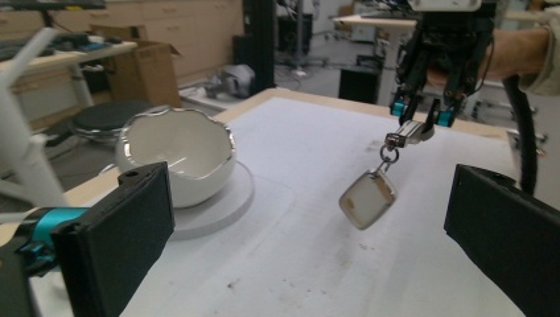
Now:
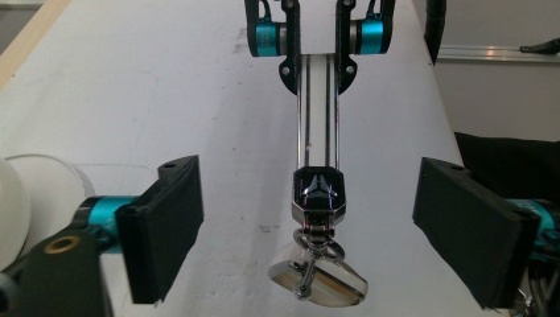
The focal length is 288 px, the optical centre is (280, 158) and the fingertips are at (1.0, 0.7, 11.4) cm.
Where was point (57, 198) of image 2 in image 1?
[236, 184]
